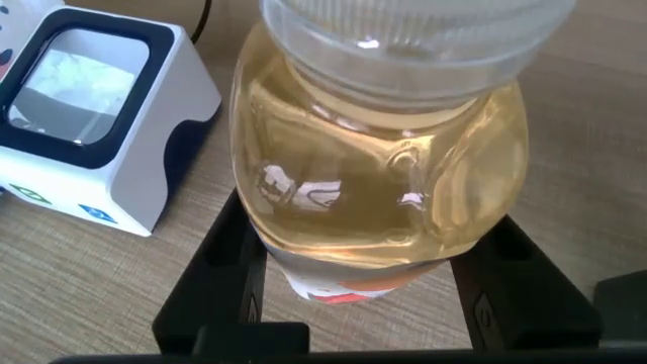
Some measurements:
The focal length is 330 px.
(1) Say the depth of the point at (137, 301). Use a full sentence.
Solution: From the viewpoint of this photo, the point at (137, 301) is 17.4 cm away.
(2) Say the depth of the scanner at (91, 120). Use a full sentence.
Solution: From the viewpoint of this photo, the scanner at (91, 120) is 16.6 cm away.
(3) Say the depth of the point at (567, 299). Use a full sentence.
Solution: From the viewpoint of this photo, the point at (567, 299) is 6.9 cm away.
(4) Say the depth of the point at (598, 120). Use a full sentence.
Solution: From the viewpoint of this photo, the point at (598, 120) is 21.3 cm away.
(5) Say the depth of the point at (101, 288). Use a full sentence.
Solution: From the viewpoint of this photo, the point at (101, 288) is 17.8 cm away.
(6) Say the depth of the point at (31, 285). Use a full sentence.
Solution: From the viewpoint of this photo, the point at (31, 285) is 18.1 cm away.
